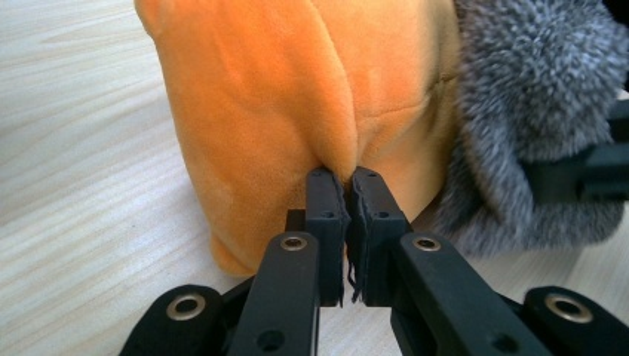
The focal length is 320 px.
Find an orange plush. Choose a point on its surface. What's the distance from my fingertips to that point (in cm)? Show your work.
Where the fingertips would meet: pixel (341, 199), depth ≈ 11.4 cm
Orange plush: pixel (310, 83), depth ≈ 8.8 cm
Forward = object depth − fingertip depth = 8.8 − 11.4 = -2.6 cm
Right of the fingertips ≈ -1.1 cm
Down from the fingertips ≈ -3.3 cm
Distance = √(forward² + right² + down²) = √((-2.6)² + (-1.1)² + (-3.3)²) = 4.3 cm
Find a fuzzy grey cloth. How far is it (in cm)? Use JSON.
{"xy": [525, 49], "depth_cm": 10.8}
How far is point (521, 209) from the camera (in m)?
0.120
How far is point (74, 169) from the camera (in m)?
0.153
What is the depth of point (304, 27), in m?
0.085
